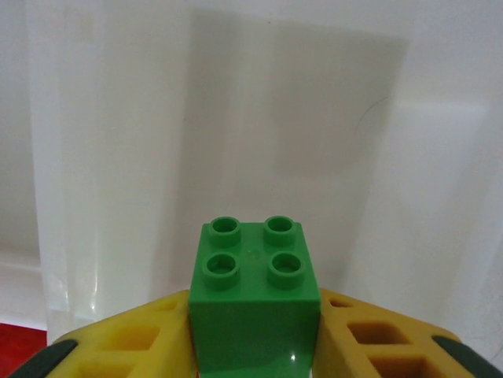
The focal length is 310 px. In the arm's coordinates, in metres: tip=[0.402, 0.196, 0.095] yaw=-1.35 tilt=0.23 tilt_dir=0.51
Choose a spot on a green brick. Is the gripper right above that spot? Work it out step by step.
Green brick: at (255, 303)
Spot straight below the gripper: (252, 306)
Gap right in the picture ≈ 0.002 m
Gap up in the picture ≈ 0.013 m
Picture right, in the arm's axes = (cos(yaw), sin(yaw)) = (cos(-1.35), sin(-1.35)) = (0.219, -0.976)
Picture up, in the arm's axes = (-sin(yaw), cos(yaw)) = (0.976, 0.219)
Move = gap right · picture right + gap up · picture up = 0.002 · (0.219, -0.976) + 0.013 · (0.976, 0.219) = (0.013, 0.001) m
Goal = tip + move = (0.402, 0.196) + (0.013, 0.001) = (0.415, 0.197) m
Length of the move = √(0.013² + 0.001²) = 0.013 m
Lined up (within 0.02 m)? 0.013 < 0.02, so yes
